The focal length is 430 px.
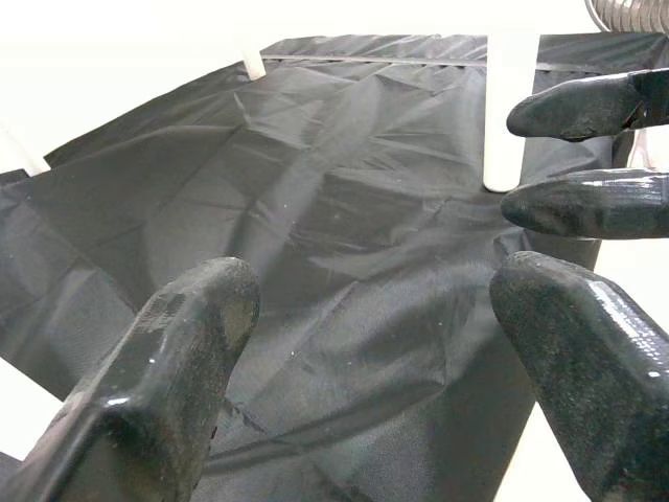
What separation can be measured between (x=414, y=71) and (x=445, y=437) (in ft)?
1.419

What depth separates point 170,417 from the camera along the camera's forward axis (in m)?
0.061

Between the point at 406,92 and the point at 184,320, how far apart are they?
45.7cm

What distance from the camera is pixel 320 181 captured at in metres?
0.374

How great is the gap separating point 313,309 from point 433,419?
10.1 centimetres

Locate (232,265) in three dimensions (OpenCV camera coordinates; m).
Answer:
(-0.023, 0.003, 0.091)

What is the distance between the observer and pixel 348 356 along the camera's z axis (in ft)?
0.818

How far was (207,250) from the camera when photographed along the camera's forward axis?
336 mm

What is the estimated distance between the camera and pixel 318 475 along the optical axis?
0.688 feet

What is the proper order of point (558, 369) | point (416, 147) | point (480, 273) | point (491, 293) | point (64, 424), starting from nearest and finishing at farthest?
point (64, 424) → point (558, 369) → point (491, 293) → point (480, 273) → point (416, 147)

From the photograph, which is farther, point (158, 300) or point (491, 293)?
point (491, 293)

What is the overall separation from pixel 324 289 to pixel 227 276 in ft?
0.663

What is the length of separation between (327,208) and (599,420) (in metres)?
0.290

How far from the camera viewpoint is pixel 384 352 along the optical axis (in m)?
0.247

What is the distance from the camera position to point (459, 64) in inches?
19.71

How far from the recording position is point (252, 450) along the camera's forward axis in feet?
0.736

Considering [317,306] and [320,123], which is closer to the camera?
[317,306]

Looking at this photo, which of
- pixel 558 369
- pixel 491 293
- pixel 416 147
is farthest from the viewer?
pixel 416 147

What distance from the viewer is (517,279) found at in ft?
0.295

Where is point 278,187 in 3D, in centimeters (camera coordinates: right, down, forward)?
(-5.3, -5.5, 38.0)

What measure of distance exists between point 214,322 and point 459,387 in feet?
0.606

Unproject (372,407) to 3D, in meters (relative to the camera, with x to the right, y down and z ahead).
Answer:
(0.018, 0.085, 0.227)

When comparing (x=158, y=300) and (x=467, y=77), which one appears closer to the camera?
(x=158, y=300)
